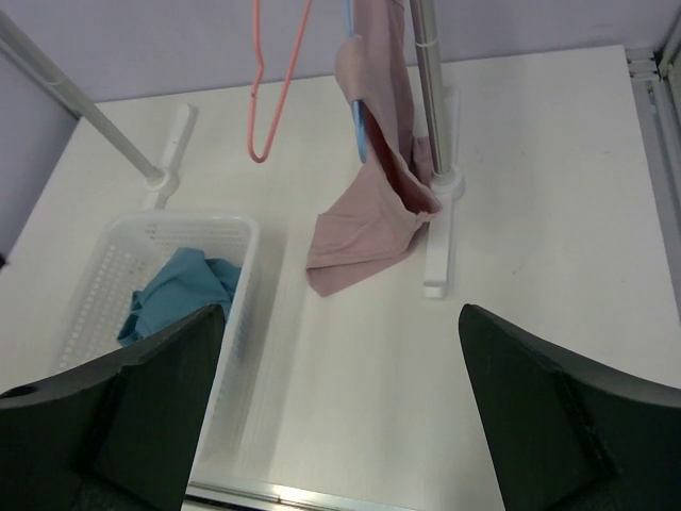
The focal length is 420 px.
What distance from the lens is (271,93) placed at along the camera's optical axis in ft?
2.693

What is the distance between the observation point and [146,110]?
2.954ft

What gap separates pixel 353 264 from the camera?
1.990ft

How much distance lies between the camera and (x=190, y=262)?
1.915ft

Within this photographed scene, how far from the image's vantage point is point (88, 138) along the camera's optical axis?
2.977 feet

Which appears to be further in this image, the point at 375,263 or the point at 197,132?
the point at 197,132

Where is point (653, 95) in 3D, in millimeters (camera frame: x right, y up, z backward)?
(470, 250, -626)

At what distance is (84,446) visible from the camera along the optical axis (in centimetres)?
7.1

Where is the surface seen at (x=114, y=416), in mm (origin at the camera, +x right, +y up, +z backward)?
(-45, -30, -80)

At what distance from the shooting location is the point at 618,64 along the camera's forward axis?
648 millimetres

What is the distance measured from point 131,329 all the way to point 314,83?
54.7cm

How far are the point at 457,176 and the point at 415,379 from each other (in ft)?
0.951

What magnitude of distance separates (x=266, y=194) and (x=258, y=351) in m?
0.271

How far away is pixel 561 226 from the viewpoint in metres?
0.557

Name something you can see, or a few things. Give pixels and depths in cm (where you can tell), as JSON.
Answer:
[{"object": "bare table", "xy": [341, 415], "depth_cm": 52.2}, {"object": "salmon-pink hanger", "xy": [285, 85]}]

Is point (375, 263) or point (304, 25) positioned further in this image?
point (304, 25)

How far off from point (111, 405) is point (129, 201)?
809 mm

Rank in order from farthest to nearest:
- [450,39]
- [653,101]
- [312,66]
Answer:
1. [312,66]
2. [450,39]
3. [653,101]
